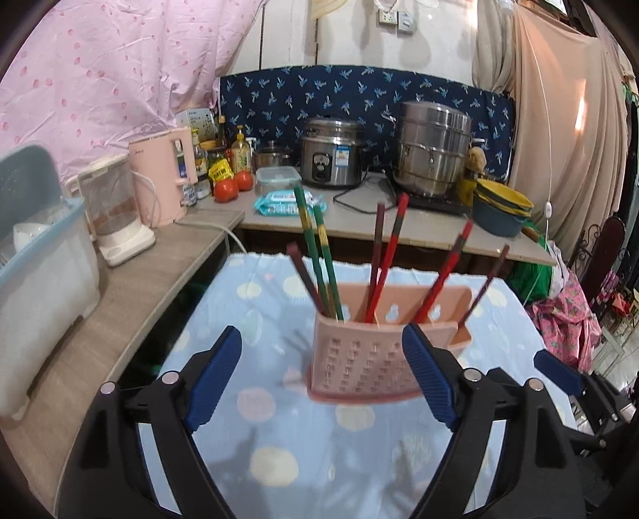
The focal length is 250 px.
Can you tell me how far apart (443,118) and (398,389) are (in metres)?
0.748

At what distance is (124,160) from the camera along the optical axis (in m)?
0.382

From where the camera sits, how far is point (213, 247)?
0.495m

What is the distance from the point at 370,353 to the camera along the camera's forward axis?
22.1 cm

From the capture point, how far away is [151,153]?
44.9cm

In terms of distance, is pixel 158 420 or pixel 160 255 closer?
pixel 158 420

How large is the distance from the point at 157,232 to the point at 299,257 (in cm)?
54.5

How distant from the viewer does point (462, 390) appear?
65mm

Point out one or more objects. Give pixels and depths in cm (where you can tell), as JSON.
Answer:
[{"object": "blue dotted cloth", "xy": [279, 439], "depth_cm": 22.3}, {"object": "rice cooker", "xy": [332, 154], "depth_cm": 79.5}, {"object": "plastic bin", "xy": [35, 280]}, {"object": "pink perforated utensil holder", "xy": [360, 355], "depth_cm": 22.0}, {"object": "wipes pack", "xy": [285, 202], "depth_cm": 66.5}, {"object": "blender", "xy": [113, 212], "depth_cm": 39.4}]

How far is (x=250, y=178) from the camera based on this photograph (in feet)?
2.739

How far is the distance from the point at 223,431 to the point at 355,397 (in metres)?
0.168

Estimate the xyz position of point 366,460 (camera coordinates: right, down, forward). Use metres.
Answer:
(0.053, 0.227, 0.205)

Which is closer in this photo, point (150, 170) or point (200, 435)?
point (200, 435)

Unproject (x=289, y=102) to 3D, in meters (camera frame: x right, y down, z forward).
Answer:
(-0.139, -0.717, 0.955)

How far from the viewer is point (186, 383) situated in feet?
0.220

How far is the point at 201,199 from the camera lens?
0.784m

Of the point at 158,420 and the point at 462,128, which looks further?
the point at 462,128

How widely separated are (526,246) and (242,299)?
0.903 m
